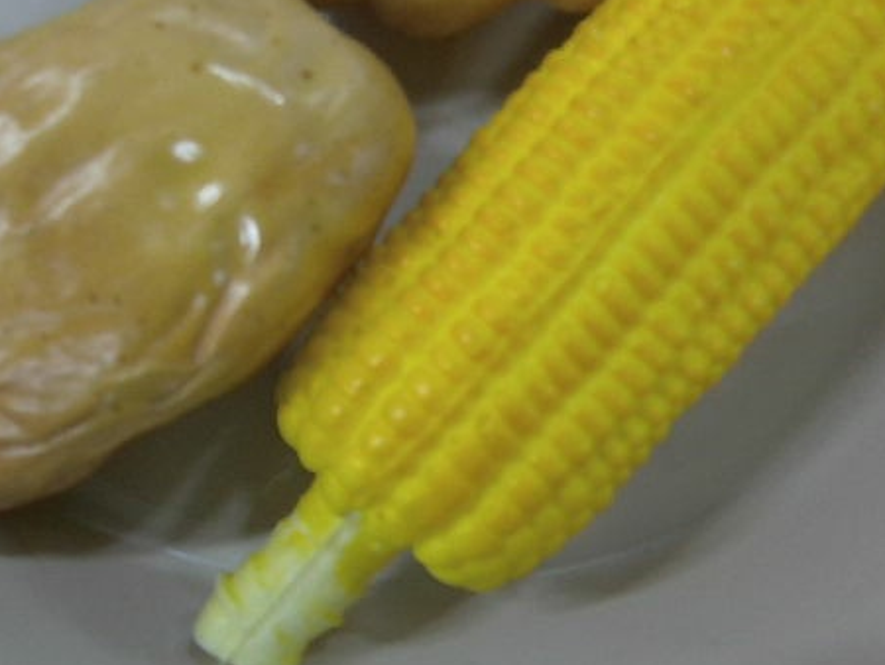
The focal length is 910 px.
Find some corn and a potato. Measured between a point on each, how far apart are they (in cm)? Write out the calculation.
Corn: pixel (653, 193), depth ≈ 11.9 cm
Potato: pixel (81, 229), depth ≈ 11.4 cm
Gap in the image plane ≈ 7.3 cm
Depth gap = 11.9 - 11.4 = 0.5 cm
Total distance = sqrt(gap in the image plane^2 + depth gap^2) = sqrt(7.3^2 + 0.5^2) = 7.3 cm
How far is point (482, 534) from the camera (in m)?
0.121
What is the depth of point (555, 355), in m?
0.119
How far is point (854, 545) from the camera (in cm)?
13.0
